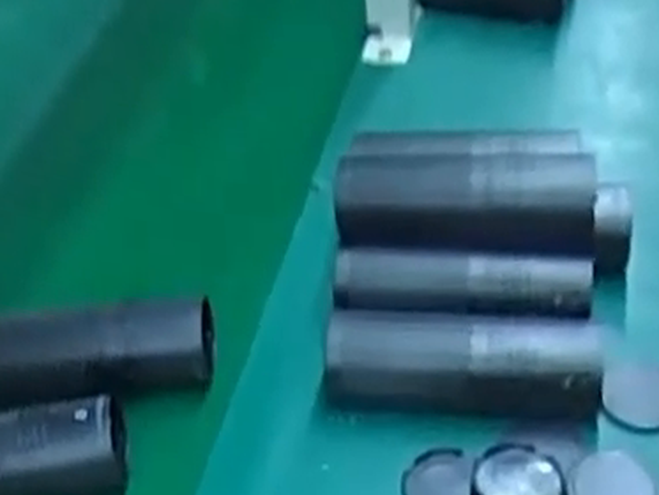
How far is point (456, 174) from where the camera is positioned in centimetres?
73.5

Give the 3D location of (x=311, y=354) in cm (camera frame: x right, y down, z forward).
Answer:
(-1.1, 6.9, 74.1)

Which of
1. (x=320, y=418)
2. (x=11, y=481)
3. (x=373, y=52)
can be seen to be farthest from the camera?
(x=373, y=52)

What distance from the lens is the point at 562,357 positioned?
66.5 centimetres

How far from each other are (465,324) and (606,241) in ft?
0.444

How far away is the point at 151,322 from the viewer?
2.370 feet

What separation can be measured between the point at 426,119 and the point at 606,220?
1.018 feet

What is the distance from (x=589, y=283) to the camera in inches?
28.51

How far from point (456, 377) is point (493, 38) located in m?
0.469

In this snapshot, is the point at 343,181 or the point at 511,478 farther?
the point at 343,181

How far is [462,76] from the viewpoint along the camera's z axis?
102.7 centimetres

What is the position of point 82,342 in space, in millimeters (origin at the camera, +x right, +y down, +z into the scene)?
(-157, 60, 721)

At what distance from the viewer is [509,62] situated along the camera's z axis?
1.046m

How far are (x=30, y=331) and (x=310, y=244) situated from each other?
20.3 cm

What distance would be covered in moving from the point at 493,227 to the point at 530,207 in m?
0.027

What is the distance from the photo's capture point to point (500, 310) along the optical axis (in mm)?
712

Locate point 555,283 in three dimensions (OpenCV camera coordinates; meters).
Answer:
(0.141, 0.023, 0.719)

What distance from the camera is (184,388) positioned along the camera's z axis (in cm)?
73.9

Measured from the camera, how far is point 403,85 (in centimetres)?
104.1

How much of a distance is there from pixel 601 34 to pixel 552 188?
0.368m

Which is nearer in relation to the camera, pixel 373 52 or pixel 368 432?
pixel 368 432

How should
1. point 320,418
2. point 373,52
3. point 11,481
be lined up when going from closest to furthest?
1. point 11,481
2. point 320,418
3. point 373,52

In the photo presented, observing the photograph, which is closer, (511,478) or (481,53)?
(511,478)
